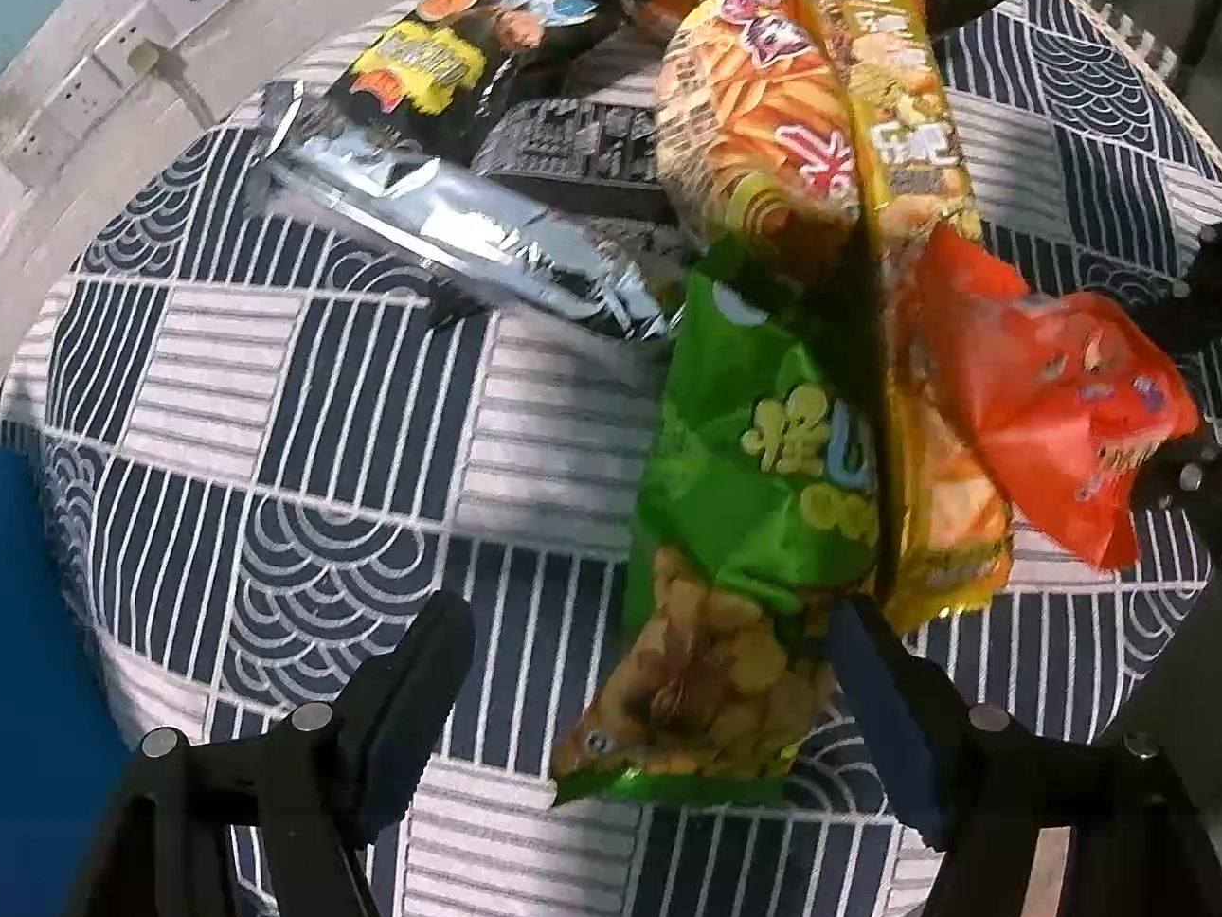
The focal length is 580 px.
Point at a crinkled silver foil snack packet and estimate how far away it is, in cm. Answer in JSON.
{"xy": [491, 241], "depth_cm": 13.1}
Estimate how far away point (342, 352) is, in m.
0.176
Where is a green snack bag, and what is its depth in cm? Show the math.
Position in the image: (754, 506)
Opposite edges: (635, 522), (859, 586)
Size in pixels = sqrt((859 - 635)^2 + (586 - 522)^2) = 233 px
True size: about 5.2 cm
Distance = focal length * true size / size in pixels = 580 * 5.2 / 233 = 12.9 cm
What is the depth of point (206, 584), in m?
0.151
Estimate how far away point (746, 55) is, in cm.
12.2
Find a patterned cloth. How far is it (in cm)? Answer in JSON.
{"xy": [249, 424], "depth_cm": 16.9}
